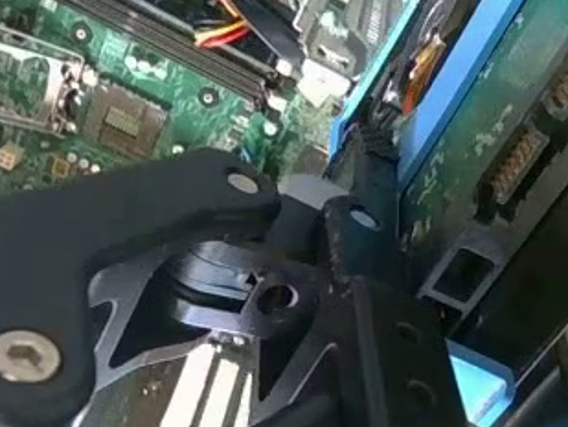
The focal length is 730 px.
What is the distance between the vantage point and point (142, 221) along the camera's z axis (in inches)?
3.68

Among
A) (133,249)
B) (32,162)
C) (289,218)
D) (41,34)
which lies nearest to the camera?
(133,249)

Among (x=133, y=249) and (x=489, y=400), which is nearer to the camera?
(x=133, y=249)

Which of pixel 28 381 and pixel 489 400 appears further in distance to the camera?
pixel 489 400

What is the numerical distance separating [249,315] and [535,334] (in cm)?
4.7

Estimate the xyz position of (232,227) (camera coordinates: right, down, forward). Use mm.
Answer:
(-7, 2, 104)

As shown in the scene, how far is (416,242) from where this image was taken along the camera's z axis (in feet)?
0.400

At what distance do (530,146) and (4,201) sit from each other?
7.1 centimetres

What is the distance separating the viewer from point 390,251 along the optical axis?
117 millimetres

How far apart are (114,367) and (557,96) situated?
0.072 m

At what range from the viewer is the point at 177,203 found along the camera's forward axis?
100mm

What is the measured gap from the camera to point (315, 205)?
4.76 inches

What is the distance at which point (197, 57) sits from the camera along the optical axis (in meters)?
0.410

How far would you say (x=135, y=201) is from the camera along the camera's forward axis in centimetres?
9.7

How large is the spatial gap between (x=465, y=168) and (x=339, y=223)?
2.3 centimetres

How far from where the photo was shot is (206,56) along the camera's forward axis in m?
0.409

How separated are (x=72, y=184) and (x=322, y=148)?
1.119ft

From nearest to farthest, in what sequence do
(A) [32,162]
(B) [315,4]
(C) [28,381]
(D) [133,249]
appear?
(C) [28,381] → (D) [133,249] → (B) [315,4] → (A) [32,162]

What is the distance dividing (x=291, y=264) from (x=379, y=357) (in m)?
0.029

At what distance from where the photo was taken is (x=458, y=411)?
0.078 m

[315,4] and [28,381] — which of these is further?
[315,4]

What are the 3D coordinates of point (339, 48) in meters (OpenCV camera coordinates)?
(0.020, -0.057, 0.257)

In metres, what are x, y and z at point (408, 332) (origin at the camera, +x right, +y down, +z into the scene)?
(0.016, 0.015, 0.090)
